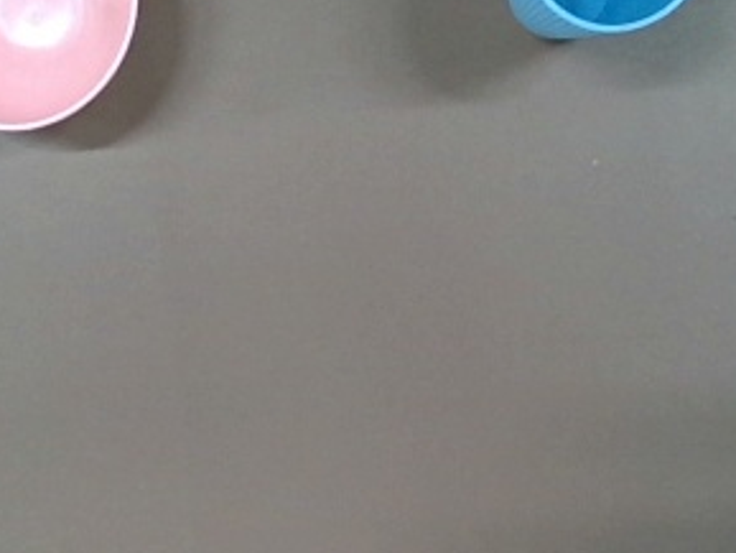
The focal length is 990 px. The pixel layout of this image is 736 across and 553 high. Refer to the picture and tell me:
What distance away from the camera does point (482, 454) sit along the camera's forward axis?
22.52 inches

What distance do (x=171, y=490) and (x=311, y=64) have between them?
25.5 cm

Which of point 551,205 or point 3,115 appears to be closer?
point 3,115

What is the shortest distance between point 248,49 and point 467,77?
12.1 cm

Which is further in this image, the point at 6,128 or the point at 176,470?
the point at 176,470

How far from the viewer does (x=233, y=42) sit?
55.0cm

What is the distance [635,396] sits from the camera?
0.574 meters

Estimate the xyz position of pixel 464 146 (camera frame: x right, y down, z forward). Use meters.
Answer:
(0.052, -0.070, 0.560)

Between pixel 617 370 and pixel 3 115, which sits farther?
pixel 617 370

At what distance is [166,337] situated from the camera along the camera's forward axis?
22.01 inches

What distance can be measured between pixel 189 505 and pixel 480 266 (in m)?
0.218

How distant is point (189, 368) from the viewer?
0.561 meters

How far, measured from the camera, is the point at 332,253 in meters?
0.560

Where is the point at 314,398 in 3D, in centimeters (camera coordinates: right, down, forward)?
(-3.1, 7.1, 56.5)

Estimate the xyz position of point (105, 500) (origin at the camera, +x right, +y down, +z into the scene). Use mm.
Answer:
(-156, 133, 564)

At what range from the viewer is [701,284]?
1.873 feet

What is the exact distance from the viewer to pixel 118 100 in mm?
549

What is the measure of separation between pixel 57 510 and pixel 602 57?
15.84 inches

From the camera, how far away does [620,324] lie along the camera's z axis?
0.570 metres

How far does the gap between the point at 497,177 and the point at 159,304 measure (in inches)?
7.98

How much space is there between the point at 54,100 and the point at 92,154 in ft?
0.127
